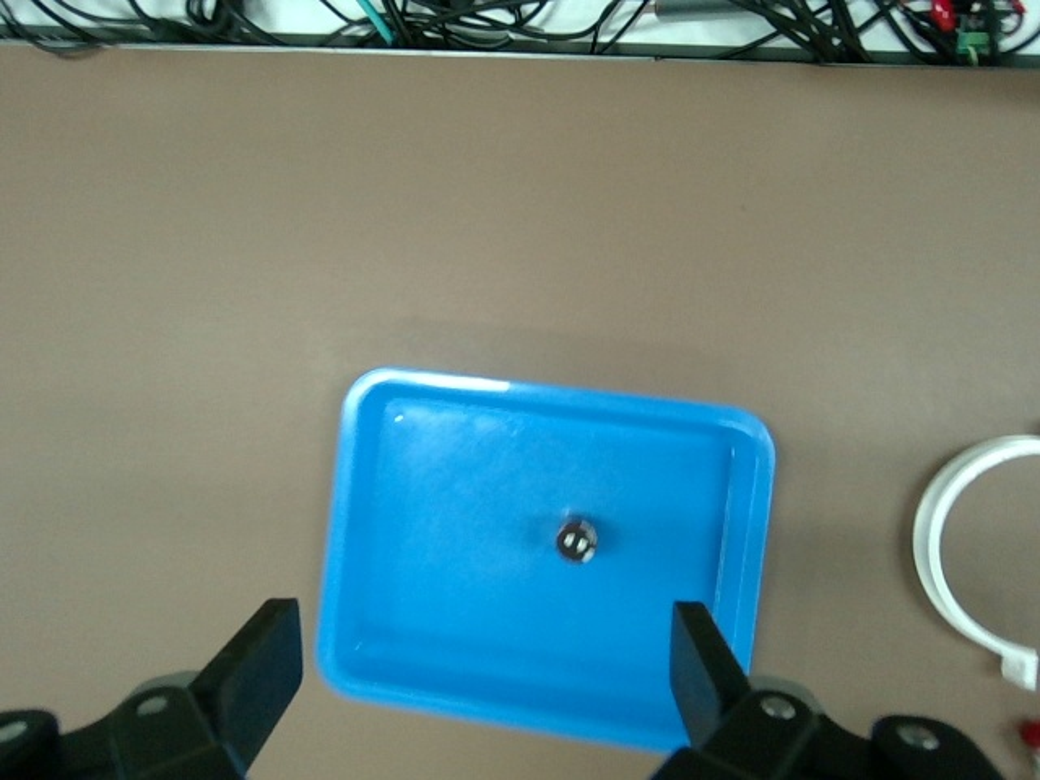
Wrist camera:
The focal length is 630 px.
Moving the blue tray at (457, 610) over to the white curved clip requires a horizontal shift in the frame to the right.
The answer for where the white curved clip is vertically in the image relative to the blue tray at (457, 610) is up.
